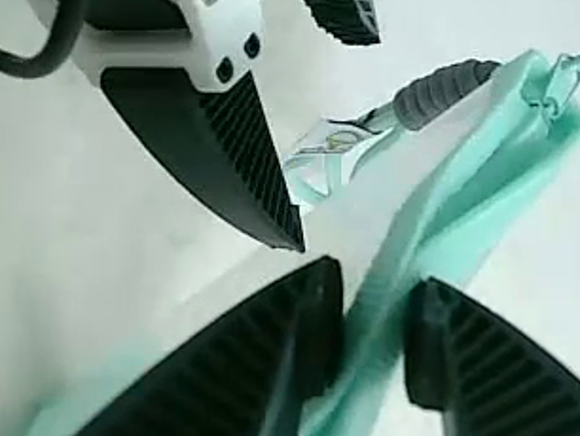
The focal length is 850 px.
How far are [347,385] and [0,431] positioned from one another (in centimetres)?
19.5

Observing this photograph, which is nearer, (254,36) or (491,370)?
(491,370)

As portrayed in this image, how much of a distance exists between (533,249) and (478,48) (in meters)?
0.104

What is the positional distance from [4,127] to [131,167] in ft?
0.145

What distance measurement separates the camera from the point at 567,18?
0.442 meters

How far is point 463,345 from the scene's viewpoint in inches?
4.44

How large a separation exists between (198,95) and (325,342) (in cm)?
8.3

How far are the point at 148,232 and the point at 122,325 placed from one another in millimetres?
34

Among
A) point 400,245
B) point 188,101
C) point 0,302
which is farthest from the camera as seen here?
point 0,302

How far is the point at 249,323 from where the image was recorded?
11.5 centimetres

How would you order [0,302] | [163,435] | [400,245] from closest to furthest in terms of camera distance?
[163,435] → [400,245] → [0,302]

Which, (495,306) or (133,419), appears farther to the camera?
(495,306)

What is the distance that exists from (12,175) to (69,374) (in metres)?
0.070

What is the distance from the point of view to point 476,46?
40.8 centimetres

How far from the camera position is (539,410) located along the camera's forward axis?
9.9 cm

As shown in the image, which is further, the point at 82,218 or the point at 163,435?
the point at 82,218

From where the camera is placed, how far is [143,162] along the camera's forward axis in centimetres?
32.3

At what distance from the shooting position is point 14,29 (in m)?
0.313

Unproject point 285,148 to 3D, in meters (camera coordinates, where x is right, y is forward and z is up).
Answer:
(-0.002, 0.351, 0.028)

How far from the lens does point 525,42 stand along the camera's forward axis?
425 millimetres

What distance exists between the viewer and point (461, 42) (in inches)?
15.87

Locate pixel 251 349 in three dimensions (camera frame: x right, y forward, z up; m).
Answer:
(-0.005, 0.110, -0.016)

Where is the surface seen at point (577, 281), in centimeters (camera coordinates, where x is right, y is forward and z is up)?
(14.8, 43.2, -3.4)
